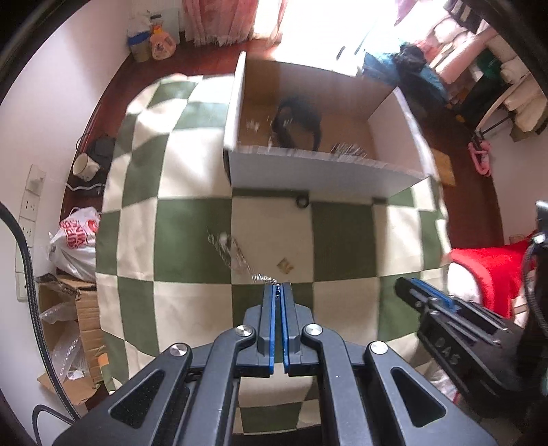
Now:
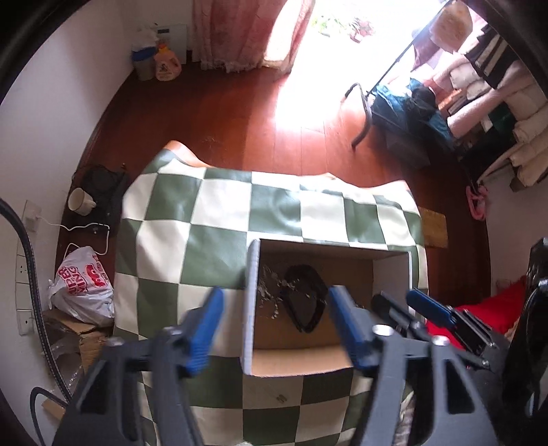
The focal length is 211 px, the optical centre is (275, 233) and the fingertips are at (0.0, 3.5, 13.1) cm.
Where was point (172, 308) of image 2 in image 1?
[159, 152]
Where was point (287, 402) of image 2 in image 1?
[293, 272]
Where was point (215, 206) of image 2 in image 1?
[211, 93]
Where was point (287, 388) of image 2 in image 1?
[291, 243]
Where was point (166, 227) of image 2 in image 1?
[165, 105]
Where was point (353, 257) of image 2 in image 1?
[347, 113]
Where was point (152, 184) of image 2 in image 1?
[154, 89]
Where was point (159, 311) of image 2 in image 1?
[146, 167]
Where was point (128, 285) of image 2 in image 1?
[120, 164]
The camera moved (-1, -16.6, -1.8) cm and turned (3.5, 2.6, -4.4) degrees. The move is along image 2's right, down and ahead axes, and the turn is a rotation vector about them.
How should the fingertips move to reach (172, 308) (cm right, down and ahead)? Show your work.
Match in image 1: (159, 152)
Lens distortion: too large to triangulate
Depth by eye ≈ 20.7 cm
Right of the camera ≈ -11.7 cm
Down from the camera ≈ 8.5 cm
Offset = (right, down, depth) − fingertips = (-11.7, 8.5, 20.7) − (0.0, 3.5, 13.1) = (-11.7, 5.0, 7.6) cm
Between the fingers? no
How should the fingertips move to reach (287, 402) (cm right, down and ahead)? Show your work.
Match in image 1: (293, 272)
Lens distortion: too large to triangulate
Depth by eye ≈ 20.6 cm
Right of the camera ≈ 1.5 cm
Down from the camera ≈ 21.6 cm
Offset = (right, down, depth) − fingertips = (1.5, 21.6, 20.6) − (0.0, 3.5, 13.1) = (1.5, 18.1, 7.5) cm
Between the fingers? no
